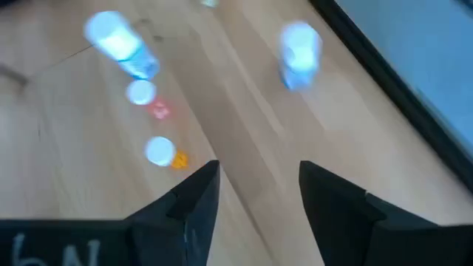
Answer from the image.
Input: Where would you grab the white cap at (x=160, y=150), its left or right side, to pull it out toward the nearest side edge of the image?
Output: left
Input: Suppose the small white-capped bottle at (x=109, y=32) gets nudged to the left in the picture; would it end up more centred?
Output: no
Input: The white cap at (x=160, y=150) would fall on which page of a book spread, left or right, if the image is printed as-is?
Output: left
